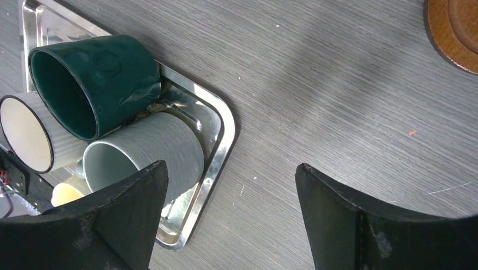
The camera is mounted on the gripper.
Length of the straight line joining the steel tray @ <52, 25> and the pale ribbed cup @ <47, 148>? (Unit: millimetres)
About 187mm.
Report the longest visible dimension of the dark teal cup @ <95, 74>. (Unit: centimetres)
Approximately 11.3cm.
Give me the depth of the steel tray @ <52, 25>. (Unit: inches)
Somewhere near 12.7in.
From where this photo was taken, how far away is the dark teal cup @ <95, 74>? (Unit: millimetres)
203mm, roughly.
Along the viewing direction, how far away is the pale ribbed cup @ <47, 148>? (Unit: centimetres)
Roughly 24.5cm from the viewpoint.
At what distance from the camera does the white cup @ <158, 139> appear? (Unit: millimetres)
Maybe 239mm.
